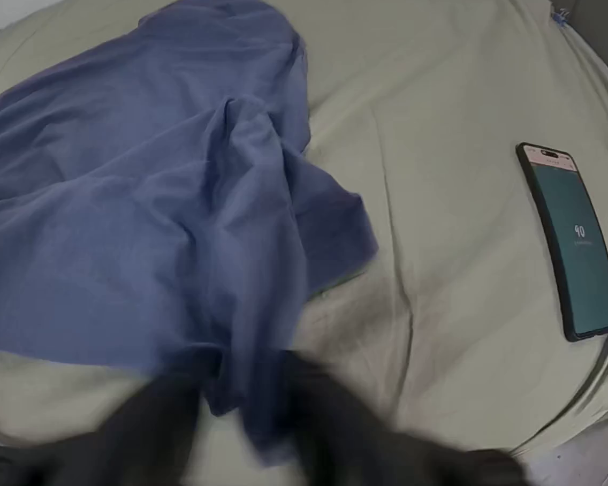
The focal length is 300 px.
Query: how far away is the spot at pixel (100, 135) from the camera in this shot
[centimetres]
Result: about 20.4 centimetres
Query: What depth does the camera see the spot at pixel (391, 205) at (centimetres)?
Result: about 19.3 centimetres
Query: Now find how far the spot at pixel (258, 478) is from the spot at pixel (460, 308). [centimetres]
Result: about 14.2 centimetres
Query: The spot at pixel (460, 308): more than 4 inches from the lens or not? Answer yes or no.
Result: yes
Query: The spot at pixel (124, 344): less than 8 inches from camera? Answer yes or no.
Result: yes
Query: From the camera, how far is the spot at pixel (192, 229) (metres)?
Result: about 0.161 metres
